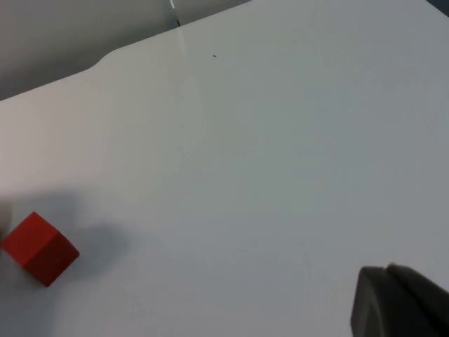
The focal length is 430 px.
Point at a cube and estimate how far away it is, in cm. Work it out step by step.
Pixel: (38, 250)
Edges: (16, 226), (63, 271)
Size in the image = √((63 − 16)² + (271 − 226)²) = 65 px
Actual size ≈ 6.9 cm
Depth = focal length × actual size / size in the image = 430 × 6.9 / 65 = 45.6 cm
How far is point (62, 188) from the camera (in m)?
0.561
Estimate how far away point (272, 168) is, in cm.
50.7
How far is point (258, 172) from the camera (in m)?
0.508
